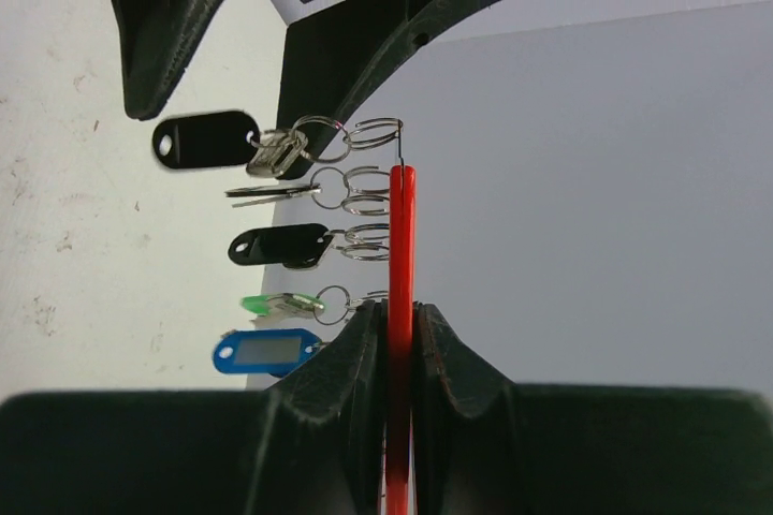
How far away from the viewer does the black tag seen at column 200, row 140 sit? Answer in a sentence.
The black tag seen at column 200, row 140 sits 186 millimeters from the camera.
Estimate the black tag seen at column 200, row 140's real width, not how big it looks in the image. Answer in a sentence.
The estimated width of the black tag seen at column 200, row 140 is 21 millimeters.
